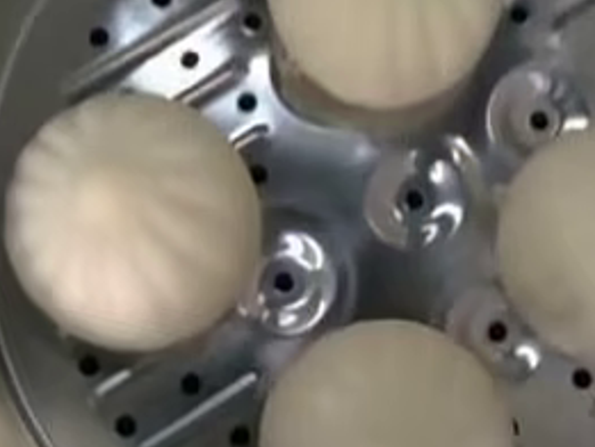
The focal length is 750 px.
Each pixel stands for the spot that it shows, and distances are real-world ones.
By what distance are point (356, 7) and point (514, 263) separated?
9.0cm

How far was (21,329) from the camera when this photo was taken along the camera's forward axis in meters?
0.247

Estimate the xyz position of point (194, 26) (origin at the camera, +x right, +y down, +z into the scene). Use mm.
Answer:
(-34, -66, 265)

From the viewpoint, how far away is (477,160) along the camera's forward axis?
254 mm

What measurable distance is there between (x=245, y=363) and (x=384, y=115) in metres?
0.094

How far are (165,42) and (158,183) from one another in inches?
2.93

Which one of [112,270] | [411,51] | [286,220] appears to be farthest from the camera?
[286,220]

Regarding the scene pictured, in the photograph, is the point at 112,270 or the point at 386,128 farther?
the point at 386,128

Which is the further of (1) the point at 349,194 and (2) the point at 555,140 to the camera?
(1) the point at 349,194

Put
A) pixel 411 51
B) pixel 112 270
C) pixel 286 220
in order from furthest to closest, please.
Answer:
pixel 286 220
pixel 411 51
pixel 112 270

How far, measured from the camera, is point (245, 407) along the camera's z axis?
0.799 feet

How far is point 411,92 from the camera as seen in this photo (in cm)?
24.0

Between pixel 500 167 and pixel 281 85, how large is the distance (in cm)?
8.0

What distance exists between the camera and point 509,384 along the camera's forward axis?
0.793 feet

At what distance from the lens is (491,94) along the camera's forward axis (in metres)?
0.257

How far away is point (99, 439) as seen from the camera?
241 mm

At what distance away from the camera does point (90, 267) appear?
20.6cm

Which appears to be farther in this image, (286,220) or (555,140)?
(286,220)

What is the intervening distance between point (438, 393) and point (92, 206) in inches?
4.54

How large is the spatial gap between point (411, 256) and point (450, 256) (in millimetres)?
13

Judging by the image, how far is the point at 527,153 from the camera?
253 mm

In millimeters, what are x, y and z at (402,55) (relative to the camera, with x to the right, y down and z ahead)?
(32, -50, 229)

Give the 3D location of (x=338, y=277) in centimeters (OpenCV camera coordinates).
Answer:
(1.4, 1.8, 25.0)
